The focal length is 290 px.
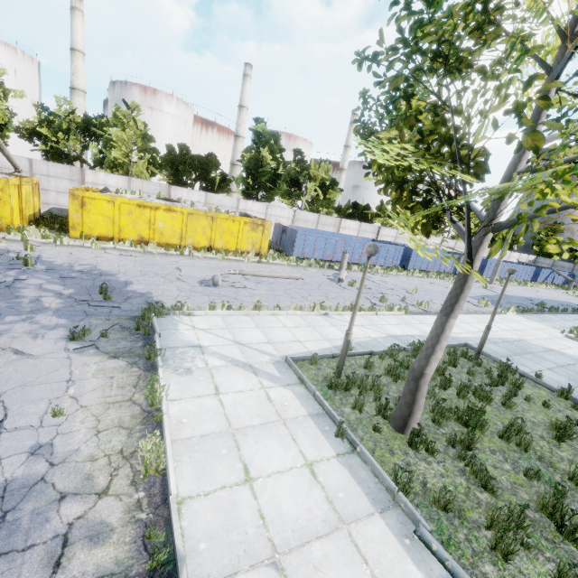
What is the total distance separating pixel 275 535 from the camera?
3.59m

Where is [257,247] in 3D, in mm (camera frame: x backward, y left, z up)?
(-20766, 2239, 3018)

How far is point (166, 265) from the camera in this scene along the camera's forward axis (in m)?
14.4

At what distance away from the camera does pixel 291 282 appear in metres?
15.8

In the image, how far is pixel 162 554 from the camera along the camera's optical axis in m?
3.18

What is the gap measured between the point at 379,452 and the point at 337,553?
1995mm

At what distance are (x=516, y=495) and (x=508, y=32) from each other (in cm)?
727

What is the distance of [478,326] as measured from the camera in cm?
1438

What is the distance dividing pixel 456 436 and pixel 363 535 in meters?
2.94

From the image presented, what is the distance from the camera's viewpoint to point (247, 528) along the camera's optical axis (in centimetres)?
360

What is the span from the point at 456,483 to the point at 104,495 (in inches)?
210

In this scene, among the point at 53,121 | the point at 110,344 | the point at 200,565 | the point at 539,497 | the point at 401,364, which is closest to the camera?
the point at 200,565

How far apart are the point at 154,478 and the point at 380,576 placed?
10.1ft

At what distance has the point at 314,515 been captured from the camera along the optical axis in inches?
154

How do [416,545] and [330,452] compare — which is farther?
[330,452]

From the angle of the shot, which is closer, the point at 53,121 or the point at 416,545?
the point at 416,545

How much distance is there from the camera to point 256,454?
4672mm

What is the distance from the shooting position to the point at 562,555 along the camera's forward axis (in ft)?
13.2

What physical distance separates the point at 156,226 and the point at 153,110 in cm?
3912

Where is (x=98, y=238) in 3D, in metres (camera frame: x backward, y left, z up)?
(-16.52, 10.86, 2.86)

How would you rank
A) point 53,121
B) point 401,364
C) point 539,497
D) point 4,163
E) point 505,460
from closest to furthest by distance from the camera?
1. point 539,497
2. point 505,460
3. point 401,364
4. point 4,163
5. point 53,121

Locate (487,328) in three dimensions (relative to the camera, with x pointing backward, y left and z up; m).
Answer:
(-9.73, -6.67, -1.32)

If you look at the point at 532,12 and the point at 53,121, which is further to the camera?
the point at 53,121
